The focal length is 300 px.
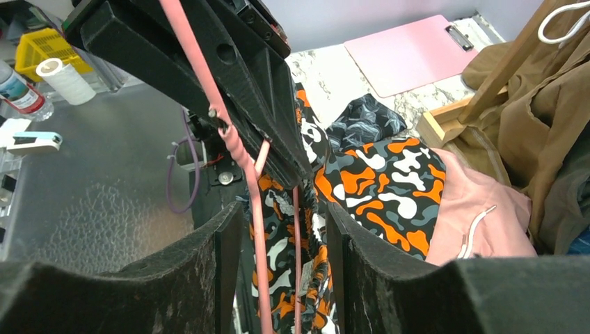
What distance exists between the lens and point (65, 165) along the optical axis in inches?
26.51

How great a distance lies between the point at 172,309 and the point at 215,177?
1.933ft

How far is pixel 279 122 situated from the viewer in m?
0.167

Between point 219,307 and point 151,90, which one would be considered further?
point 151,90

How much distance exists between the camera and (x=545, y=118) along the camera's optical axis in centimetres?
36.6

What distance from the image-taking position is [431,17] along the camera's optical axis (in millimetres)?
856

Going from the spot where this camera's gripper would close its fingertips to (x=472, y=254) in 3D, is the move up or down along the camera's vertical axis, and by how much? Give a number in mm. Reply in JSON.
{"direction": "down", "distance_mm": 105}

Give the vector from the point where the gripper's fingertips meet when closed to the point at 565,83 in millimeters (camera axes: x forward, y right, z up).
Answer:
(166, 290, 109)

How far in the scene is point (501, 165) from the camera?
1.714ft

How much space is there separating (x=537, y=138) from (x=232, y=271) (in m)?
0.445

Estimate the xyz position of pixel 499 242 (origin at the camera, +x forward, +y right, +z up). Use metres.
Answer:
(0.442, 0.301, -0.109)

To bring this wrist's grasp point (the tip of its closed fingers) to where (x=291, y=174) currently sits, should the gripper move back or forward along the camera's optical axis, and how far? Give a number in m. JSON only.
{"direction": "forward", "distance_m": 0.021}

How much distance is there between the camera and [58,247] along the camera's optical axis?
1.907 ft

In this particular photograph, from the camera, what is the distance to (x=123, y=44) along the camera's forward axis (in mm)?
124

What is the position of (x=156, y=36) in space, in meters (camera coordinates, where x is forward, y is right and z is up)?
(0.131, -0.061, 0.058)

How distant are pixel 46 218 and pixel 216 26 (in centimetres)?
70.1

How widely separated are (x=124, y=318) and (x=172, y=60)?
0.375 ft

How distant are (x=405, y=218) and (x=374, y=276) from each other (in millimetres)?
412

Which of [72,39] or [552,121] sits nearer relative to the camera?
[72,39]

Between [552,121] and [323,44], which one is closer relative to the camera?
[552,121]

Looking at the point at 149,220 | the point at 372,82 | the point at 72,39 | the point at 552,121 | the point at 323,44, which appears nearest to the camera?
the point at 72,39

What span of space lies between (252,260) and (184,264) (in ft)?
1.670

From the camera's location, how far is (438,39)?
2.659ft

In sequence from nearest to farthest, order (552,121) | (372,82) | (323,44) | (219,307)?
(219,307) → (552,121) → (372,82) → (323,44)

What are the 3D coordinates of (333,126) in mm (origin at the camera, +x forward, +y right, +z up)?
(637, 78, 89)

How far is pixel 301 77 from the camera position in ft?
2.529

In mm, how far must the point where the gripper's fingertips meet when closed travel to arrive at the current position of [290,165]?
27
